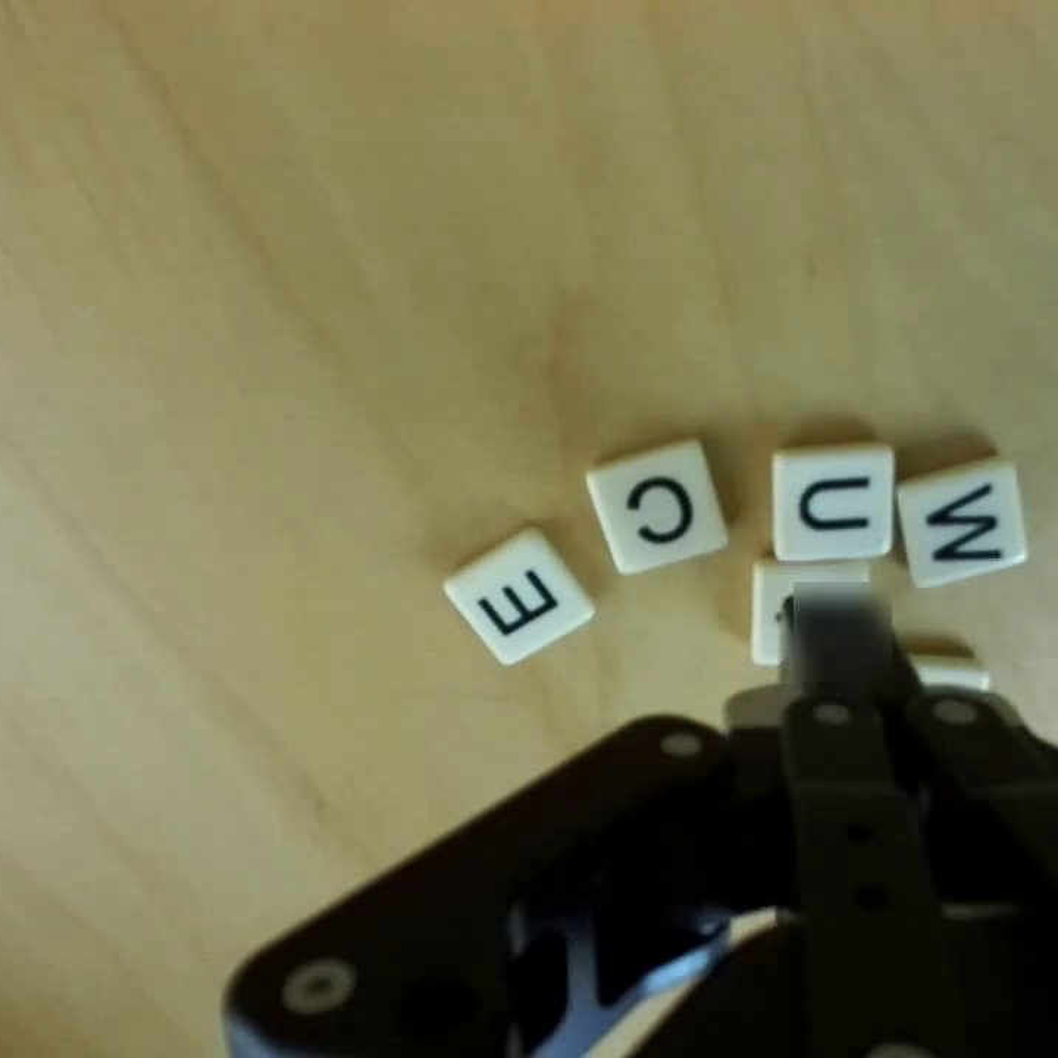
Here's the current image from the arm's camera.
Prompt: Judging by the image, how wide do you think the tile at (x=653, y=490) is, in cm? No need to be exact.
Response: 2 centimeters.

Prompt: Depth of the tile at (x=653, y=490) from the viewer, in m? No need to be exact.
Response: 0.17 meters.

